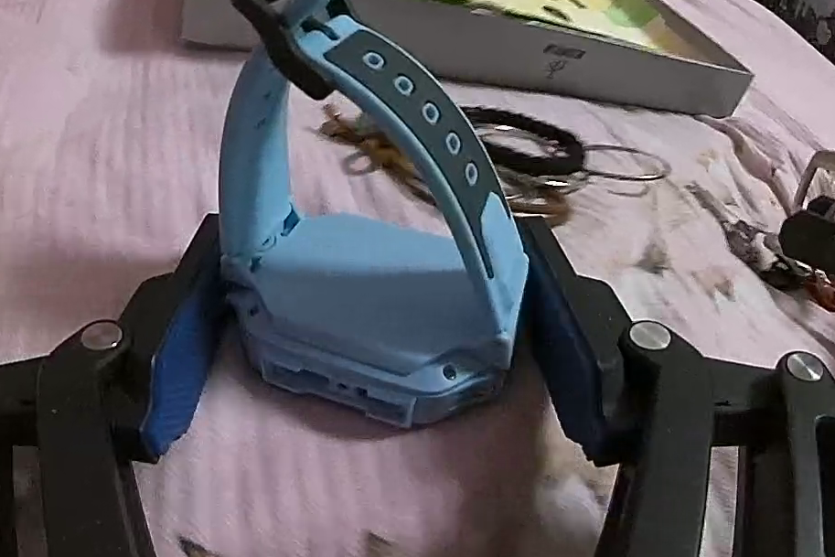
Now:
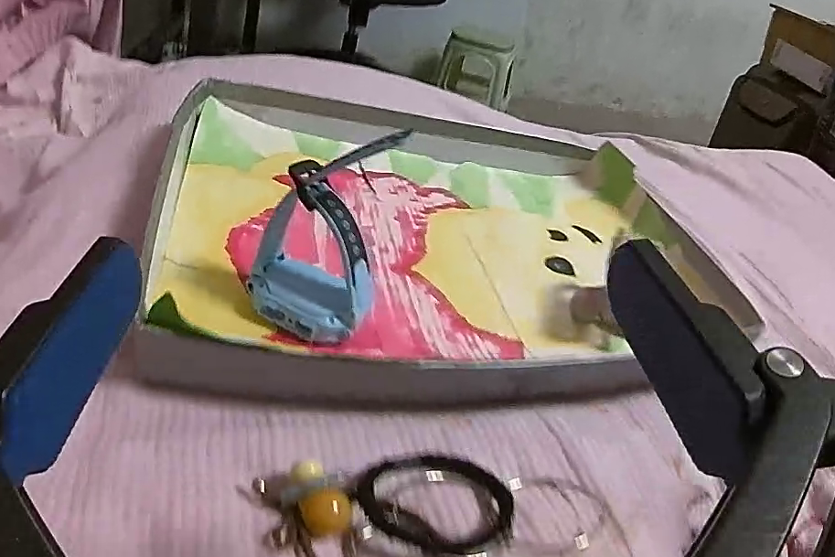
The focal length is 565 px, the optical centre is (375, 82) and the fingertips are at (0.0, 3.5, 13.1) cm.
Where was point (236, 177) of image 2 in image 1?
out of view
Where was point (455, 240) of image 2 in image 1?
out of view
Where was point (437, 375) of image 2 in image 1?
[485, 29]
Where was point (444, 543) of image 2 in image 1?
[527, 159]
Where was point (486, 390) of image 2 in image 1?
[523, 74]
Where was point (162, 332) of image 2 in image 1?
out of view
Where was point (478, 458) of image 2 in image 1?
[533, 115]
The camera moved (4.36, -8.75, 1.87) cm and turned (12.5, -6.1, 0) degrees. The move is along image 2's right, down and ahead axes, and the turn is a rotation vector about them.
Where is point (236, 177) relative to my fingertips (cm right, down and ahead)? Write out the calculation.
Match in image 1: out of view, so can't triangulate
Estimated depth: about 34.4 cm
Right of the camera: about -8.7 cm
Down from the camera: about 6.0 cm
Offset = (right, down, depth) - fingertips = (-8.7, 6.0, 34.4) - (0.0, 3.5, 13.1) = (-8.7, 2.5, 21.3) cm
Would closing now pinch that exact spot? no
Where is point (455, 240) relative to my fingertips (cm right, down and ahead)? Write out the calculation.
Match in image 1: out of view, so can't triangulate
Estimated depth: about 34.6 cm
Right of the camera: about 5.1 cm
Down from the camera: about 10.0 cm
Offset = (right, down, depth) - fingertips = (5.1, 10.0, 34.6) - (0.0, 3.5, 13.1) = (5.1, 6.5, 21.5) cm
Would closing now pinch that exact spot? no
